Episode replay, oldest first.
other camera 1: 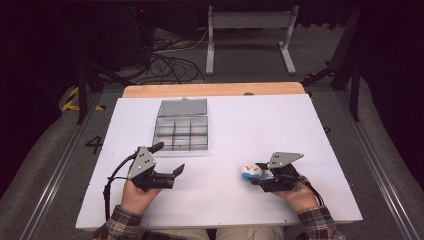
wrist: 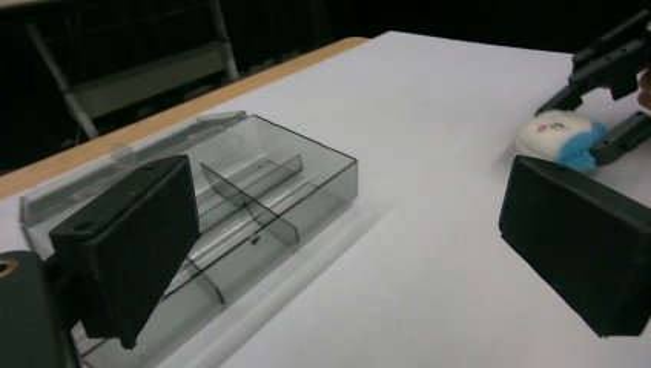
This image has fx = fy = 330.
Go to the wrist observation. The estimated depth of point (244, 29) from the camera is 228.1 centimetres.
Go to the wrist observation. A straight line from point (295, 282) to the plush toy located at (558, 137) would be 21.2 centimetres long.
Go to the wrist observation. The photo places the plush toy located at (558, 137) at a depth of 23.9 centimetres.
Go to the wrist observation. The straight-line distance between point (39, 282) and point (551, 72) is 53.1 centimetres.
